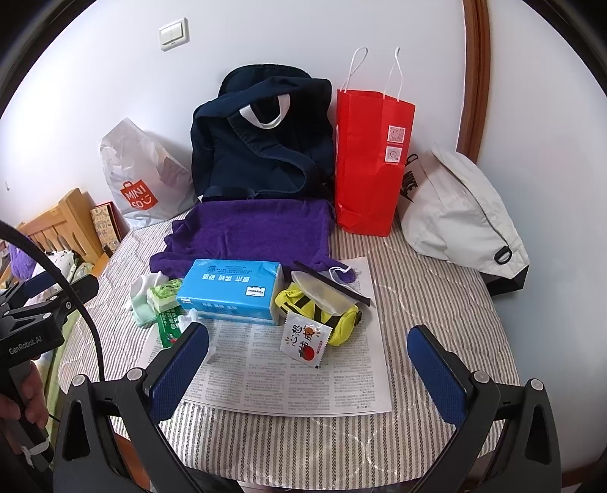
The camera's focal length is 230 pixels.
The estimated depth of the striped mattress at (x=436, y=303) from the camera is 349 millimetres.
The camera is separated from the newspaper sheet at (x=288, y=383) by 273 millimetres.
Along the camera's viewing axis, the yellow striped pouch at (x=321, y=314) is 302 millimetres out.
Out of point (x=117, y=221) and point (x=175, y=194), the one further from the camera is point (x=117, y=221).
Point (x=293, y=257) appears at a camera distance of 432 millimetres.
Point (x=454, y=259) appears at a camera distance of 370 millimetres.
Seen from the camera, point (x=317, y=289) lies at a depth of 313 millimetres.
